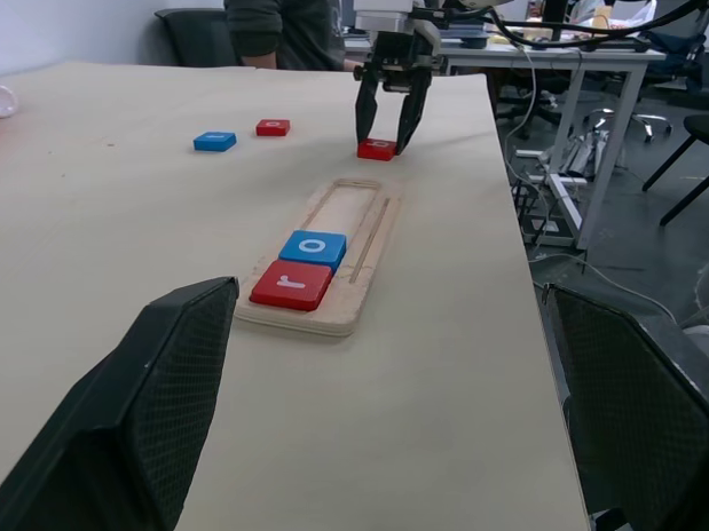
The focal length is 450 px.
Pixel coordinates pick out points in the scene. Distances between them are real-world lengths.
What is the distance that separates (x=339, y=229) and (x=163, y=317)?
196mm

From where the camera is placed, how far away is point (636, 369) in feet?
0.223

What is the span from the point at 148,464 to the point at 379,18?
0.360 meters

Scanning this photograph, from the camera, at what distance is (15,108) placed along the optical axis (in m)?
0.481

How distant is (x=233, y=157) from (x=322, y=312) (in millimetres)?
242

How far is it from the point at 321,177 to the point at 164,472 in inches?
11.83

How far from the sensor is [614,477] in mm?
73

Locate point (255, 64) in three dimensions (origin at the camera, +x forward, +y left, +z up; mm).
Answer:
(933, 205, 419)

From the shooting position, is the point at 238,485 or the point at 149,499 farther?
the point at 238,485

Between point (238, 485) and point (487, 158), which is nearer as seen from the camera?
point (238, 485)

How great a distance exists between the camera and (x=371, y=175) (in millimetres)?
350

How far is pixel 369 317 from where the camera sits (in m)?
0.205

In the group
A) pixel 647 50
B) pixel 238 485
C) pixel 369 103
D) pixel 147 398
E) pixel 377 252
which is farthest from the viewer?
pixel 647 50

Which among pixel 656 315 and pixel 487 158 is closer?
pixel 656 315

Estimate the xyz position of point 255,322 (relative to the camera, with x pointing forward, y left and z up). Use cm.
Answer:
(19.9, 4.3, -2.5)

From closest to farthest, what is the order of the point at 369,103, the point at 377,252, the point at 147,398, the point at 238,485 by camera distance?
1. the point at 147,398
2. the point at 238,485
3. the point at 377,252
4. the point at 369,103

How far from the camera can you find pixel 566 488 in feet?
0.433

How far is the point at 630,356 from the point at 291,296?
5.71 inches

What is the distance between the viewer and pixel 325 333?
19.2 centimetres

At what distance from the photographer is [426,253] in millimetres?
254

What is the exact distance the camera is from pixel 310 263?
21.9cm

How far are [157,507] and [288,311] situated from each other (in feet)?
0.437

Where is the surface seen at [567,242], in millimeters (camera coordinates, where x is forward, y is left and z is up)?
(1690, -806, 88)
